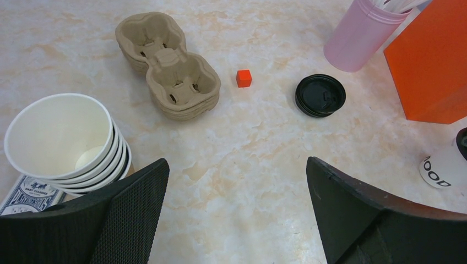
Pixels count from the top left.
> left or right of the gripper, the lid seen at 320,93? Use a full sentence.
To grasp the lid seen at 320,93, the jaws have to slide right.
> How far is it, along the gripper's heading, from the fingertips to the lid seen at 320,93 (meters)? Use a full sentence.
The remaining forward travel before the fingers are even with the lid seen at 320,93 is 0.296m.
